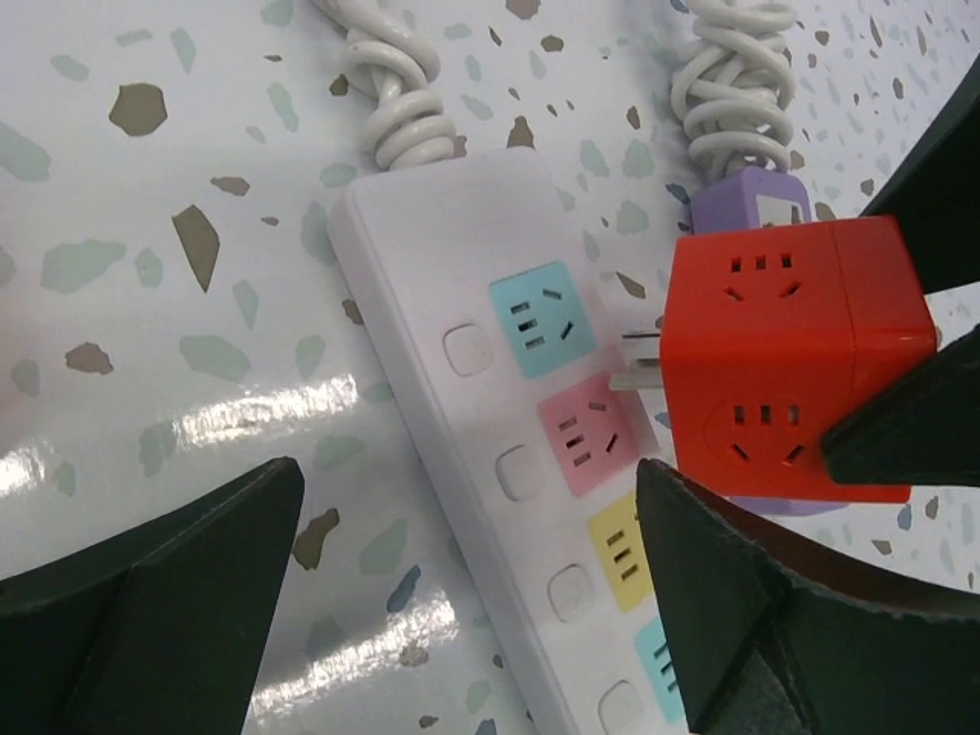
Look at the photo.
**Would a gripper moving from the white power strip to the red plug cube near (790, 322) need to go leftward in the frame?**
no

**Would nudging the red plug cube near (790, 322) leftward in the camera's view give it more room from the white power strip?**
no

